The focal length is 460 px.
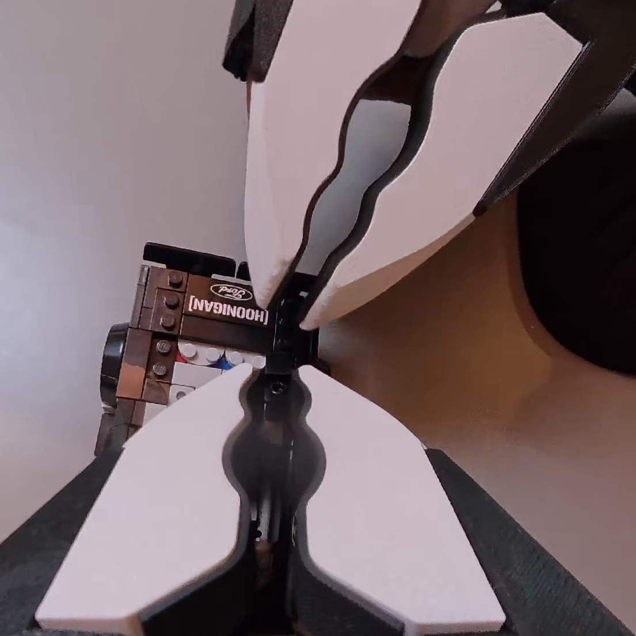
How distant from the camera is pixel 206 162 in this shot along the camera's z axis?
0.222 meters

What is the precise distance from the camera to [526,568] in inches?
2.66

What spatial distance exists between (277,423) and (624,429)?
0.177 metres

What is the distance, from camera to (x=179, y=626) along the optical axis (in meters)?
0.057

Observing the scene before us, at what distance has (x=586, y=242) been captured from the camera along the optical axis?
242 mm

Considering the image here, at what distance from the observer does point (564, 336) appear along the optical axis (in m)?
0.233

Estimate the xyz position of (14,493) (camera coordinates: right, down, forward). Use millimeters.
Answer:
(-102, 59, 139)

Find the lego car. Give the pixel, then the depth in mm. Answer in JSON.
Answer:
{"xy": [159, 331], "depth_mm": 151}

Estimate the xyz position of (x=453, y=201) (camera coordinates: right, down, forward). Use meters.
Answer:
(0.034, -0.027, 0.131)

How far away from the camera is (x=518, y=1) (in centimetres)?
13.0

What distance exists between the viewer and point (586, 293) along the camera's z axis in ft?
0.755

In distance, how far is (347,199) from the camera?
237 mm
